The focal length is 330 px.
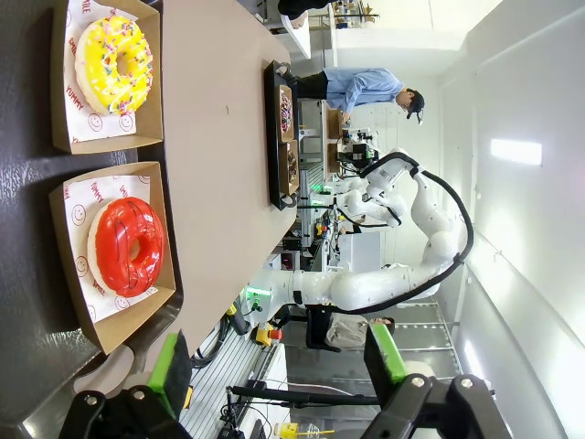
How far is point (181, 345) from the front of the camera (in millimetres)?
120

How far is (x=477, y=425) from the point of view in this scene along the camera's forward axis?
68mm

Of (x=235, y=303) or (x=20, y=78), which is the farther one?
(x=235, y=303)

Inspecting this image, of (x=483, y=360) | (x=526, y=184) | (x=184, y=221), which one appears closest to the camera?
(x=184, y=221)

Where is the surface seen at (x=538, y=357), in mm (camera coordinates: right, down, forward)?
(2069, 1078, 2003)

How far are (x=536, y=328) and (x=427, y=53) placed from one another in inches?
144.99

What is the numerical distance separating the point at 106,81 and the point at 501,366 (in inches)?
145.42

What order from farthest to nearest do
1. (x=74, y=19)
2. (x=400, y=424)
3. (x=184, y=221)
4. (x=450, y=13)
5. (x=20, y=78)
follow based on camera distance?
1. (x=450, y=13)
2. (x=184, y=221)
3. (x=74, y=19)
4. (x=20, y=78)
5. (x=400, y=424)

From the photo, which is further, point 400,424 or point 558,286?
point 558,286

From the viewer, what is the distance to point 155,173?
1.056 feet

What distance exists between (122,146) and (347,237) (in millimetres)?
2752

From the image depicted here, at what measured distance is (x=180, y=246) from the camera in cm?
43.2

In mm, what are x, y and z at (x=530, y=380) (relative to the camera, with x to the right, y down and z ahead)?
(2087, 1328, 2060)

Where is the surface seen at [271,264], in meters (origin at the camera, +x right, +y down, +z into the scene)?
(-0.115, 0.296, 2.506)

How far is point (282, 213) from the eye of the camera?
3.336 feet

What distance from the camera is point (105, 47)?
213mm

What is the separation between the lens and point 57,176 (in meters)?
0.223

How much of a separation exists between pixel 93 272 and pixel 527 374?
125.93 inches

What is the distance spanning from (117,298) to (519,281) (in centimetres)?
328.1

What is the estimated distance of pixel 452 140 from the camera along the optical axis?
4338 millimetres

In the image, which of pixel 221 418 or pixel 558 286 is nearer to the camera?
pixel 221 418

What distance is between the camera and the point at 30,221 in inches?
7.77

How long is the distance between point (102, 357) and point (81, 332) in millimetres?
40
